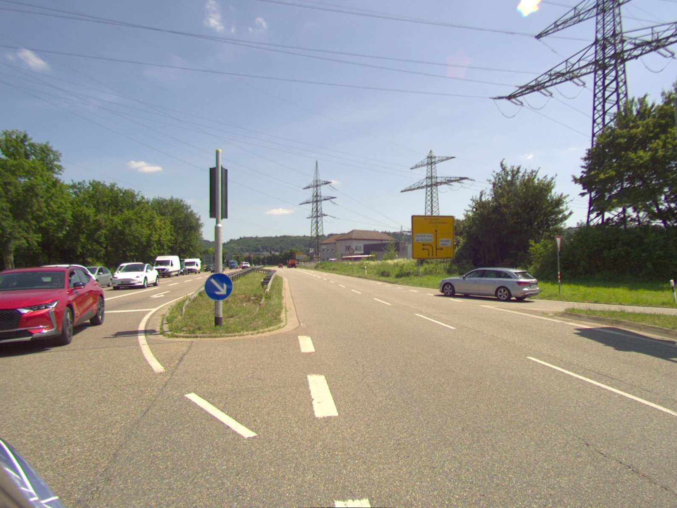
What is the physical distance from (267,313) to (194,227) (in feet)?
238

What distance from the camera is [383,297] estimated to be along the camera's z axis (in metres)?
19.1

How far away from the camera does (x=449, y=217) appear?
1336 inches

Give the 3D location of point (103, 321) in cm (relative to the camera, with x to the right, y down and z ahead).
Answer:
(-615, 172, 1125)

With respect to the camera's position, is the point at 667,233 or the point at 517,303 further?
the point at 667,233

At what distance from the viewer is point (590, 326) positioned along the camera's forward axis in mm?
10118

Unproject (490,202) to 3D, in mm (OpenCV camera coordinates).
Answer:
(13700, -4483, 37654)

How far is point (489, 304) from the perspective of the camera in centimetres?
1628

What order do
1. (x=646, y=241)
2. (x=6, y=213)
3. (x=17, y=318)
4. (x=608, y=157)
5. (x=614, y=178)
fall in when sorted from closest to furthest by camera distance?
(x=17, y=318) < (x=646, y=241) < (x=614, y=178) < (x=608, y=157) < (x=6, y=213)

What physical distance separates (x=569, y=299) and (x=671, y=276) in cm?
755

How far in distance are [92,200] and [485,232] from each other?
1639 inches

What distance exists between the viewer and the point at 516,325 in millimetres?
10267

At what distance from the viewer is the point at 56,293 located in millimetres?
8445

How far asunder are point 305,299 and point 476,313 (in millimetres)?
7380

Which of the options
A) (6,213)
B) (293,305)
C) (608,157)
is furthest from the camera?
(6,213)

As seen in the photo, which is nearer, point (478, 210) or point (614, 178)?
point (614, 178)

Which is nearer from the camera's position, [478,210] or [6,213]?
[6,213]

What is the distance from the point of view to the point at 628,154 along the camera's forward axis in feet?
80.0

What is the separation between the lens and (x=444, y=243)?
111 ft

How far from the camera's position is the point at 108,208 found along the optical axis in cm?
4922

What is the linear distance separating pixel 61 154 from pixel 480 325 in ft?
160

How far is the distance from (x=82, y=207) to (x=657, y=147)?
5120cm

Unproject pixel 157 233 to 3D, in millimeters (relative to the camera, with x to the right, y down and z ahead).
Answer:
(-25310, -2852, 59824)
